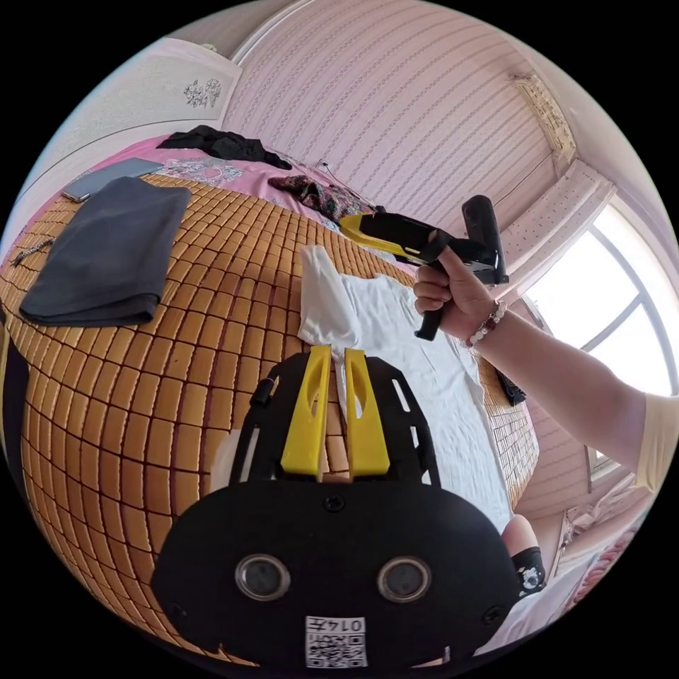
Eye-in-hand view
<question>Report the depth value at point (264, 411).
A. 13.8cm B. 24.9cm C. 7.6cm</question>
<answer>C</answer>
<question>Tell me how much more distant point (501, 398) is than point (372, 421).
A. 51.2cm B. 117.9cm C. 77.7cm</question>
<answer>A</answer>
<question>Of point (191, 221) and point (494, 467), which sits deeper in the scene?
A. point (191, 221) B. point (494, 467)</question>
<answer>B</answer>
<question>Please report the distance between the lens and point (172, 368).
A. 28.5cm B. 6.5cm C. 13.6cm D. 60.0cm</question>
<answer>C</answer>
